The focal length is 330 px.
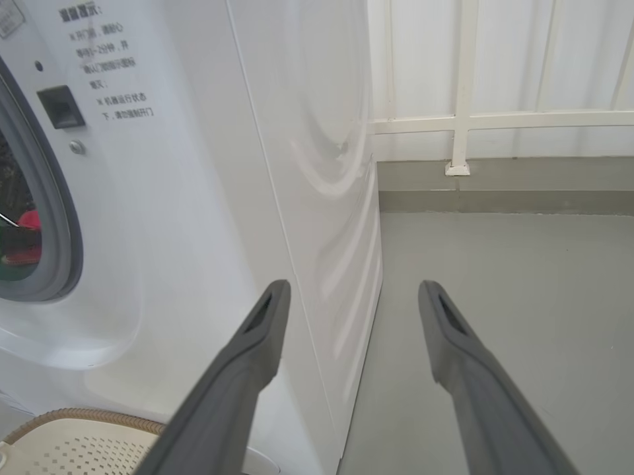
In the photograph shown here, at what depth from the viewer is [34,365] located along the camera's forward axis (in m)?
0.39

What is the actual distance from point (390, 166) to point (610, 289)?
0.79 metres

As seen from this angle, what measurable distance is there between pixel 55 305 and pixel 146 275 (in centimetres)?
18.7

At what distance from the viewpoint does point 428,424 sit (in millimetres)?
456

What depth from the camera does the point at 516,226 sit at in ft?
2.89

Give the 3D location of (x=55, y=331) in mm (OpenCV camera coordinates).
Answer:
(-290, 104, 365)

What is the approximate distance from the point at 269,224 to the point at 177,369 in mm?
173

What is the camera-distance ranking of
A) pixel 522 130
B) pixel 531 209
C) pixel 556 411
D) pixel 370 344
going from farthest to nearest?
pixel 522 130 > pixel 531 209 > pixel 370 344 > pixel 556 411

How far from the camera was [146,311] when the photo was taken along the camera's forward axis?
0.832 ft

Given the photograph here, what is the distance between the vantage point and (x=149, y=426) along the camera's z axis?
1.237ft

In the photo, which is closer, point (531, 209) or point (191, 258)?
point (191, 258)

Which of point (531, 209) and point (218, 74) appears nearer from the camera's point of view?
point (218, 74)

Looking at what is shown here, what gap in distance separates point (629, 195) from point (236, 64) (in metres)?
1.10

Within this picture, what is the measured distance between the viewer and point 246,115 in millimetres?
191

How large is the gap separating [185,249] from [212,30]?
0.12 metres

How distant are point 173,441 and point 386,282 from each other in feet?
2.41

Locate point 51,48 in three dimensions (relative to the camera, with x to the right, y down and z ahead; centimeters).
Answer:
(-12.0, -8.5, 15.6)

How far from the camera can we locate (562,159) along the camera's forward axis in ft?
3.40

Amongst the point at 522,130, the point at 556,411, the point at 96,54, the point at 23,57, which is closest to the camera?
the point at 96,54

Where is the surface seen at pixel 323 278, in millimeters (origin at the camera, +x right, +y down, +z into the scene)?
(7, 42, 331)

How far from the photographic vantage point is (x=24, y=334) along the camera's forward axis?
39.5 centimetres

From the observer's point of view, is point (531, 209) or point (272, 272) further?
point (531, 209)

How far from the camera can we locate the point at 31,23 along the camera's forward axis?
175mm
